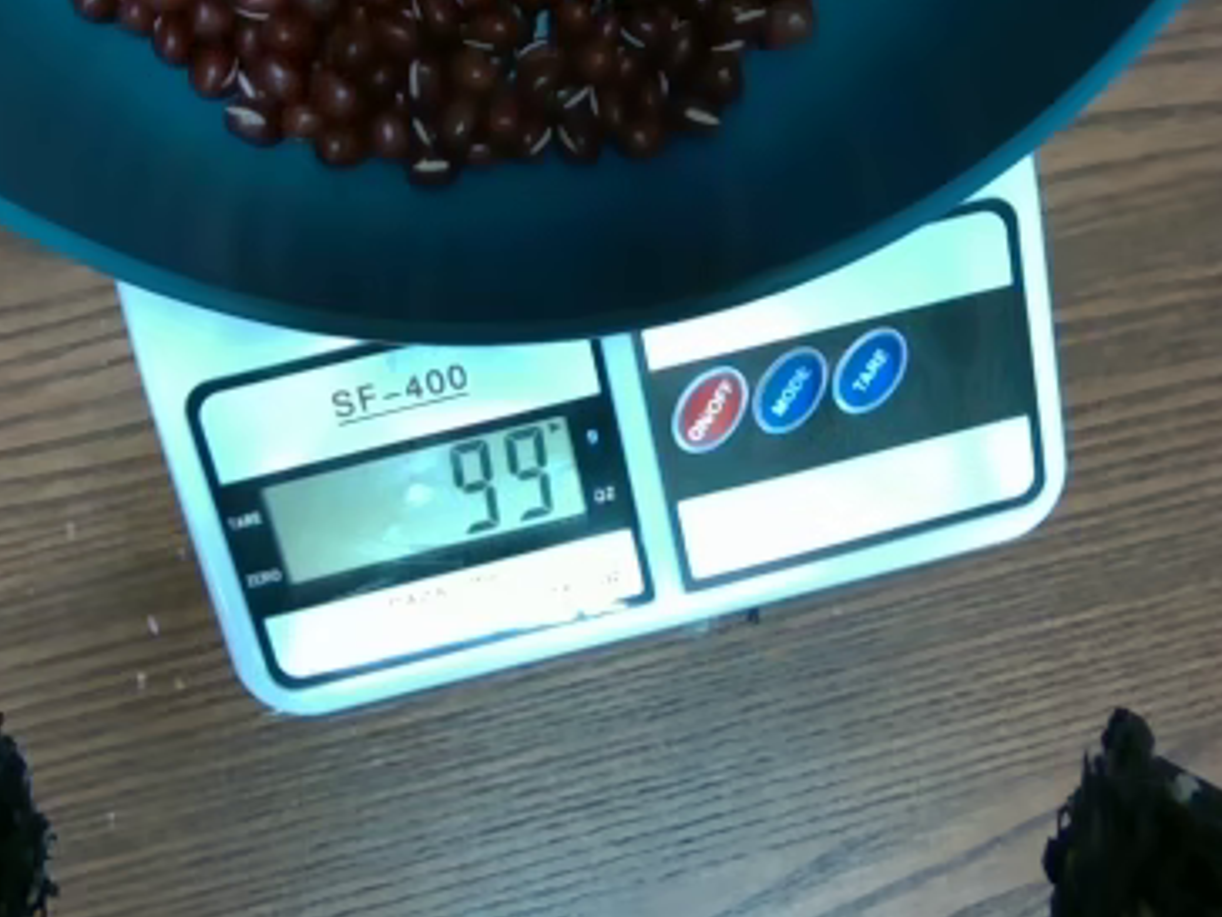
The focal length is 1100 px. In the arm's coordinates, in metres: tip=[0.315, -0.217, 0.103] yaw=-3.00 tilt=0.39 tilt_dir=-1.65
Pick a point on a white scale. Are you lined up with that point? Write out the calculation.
White scale: pixel (478, 508)
Where the gripper would land: (520, 569)
Gap right in the image ~ -0.007 m
Gap up in the image ~ 0.010 m
Image right, in the arm's axes = (cos(yaw), sin(yaw)) = (cos(-3.00), sin(-3.00)) = (-0.990, -0.141)
Image up, in the arm's axes = (-sin(yaw), cos(yaw)) = (0.141, -0.990)
Move = gap right * image right + gap up * image up = -0.007 * (-0.990, -0.141) + 0.010 * (0.141, -0.990) = (0.008, -0.009) m
Goal = tip + move = (0.315, -0.217) + (0.008, -0.009) = (0.323, -0.226) m
Length of the move = sqrt(0.008**2 + (-0.009)**2) = 0.012 m
Lined up (within 0.02 m)? 0.012 < 0.02, so yes
